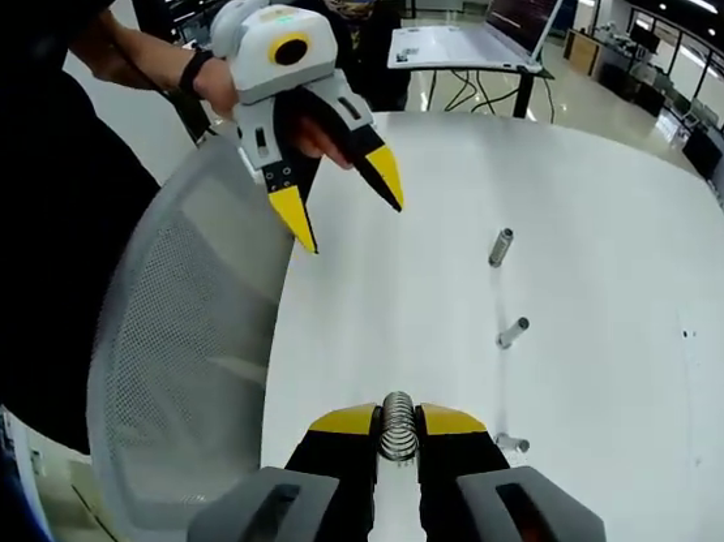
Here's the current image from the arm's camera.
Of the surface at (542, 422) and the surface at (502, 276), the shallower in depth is the surface at (542, 422).
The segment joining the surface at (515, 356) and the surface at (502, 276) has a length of 9.4cm.
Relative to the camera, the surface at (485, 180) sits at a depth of 36.8cm.
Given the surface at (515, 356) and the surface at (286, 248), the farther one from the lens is the surface at (286, 248).
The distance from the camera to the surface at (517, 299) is 27.0cm.
